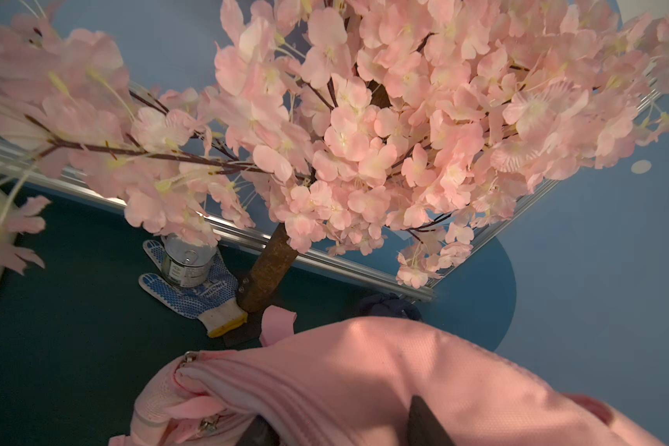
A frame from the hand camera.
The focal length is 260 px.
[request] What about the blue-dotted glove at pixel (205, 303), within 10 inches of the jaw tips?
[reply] no
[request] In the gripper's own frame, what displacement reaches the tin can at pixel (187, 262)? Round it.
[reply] In the tool frame, the offset from the fingertips to the tin can at pixel (187, 262) is 24 centimeters to the left, 11 centimeters down and 29 centimeters forward.
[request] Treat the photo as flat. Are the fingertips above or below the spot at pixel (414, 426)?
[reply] The fingertips appear above the spot at pixel (414, 426) in the photo.
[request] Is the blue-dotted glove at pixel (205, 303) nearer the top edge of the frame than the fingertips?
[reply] Yes.
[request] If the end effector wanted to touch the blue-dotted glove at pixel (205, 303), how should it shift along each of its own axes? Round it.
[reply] It's 23 centimeters to the left, 18 centimeters down and 28 centimeters forward in the gripper's frame.
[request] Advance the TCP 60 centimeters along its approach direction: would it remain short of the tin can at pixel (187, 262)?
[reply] no
